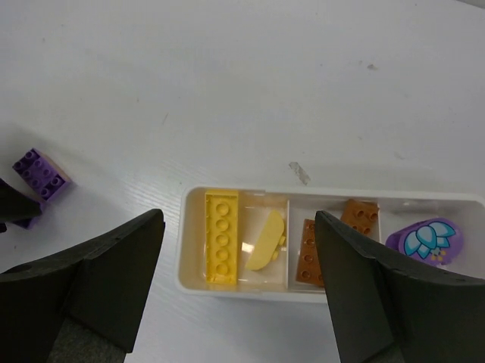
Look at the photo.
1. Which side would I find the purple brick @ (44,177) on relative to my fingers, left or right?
left
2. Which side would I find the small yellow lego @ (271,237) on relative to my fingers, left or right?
right
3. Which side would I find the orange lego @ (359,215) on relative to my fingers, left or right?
right
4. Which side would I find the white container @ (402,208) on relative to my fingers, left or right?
right
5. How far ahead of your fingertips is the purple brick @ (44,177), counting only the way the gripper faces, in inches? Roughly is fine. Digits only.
5
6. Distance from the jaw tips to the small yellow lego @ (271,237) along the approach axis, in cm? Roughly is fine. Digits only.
6
